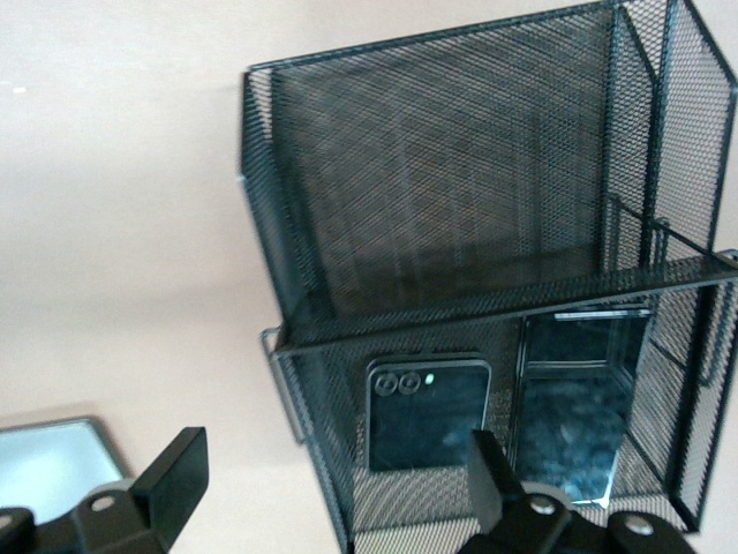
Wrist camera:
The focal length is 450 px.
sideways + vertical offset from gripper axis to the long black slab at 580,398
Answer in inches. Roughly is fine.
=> right 5 in, then down 1 in
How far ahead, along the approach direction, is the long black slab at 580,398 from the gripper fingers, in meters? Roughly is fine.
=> 0.10 m
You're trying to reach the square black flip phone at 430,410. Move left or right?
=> right
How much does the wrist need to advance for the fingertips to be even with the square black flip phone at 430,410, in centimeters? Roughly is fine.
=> 10 cm
